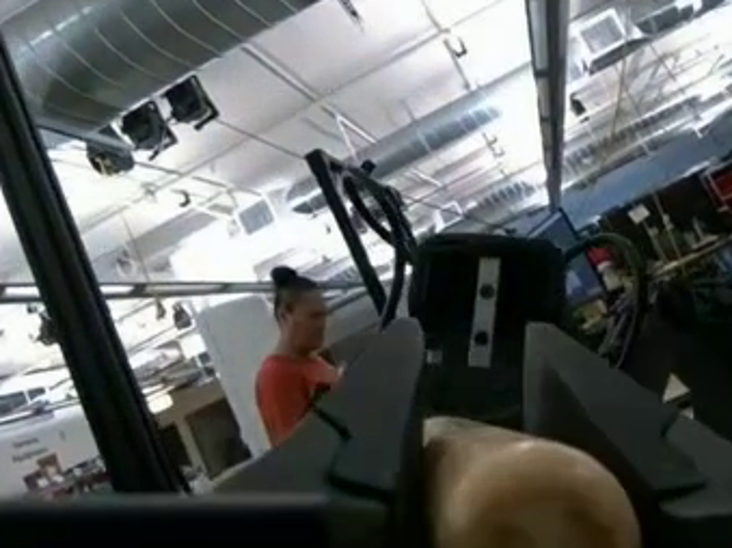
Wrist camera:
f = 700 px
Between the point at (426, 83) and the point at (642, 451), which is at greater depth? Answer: The point at (426, 83)
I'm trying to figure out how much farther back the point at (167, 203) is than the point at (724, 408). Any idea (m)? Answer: Approximately 3.67 metres
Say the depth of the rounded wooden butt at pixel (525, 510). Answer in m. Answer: Approximately 0.06 metres
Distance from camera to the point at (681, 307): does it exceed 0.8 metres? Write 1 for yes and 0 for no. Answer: 0
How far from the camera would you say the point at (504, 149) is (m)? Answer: Approximately 4.65 metres
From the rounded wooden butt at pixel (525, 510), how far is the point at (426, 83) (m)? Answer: Approximately 4.23 metres
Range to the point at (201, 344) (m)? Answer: Approximately 4.82 metres
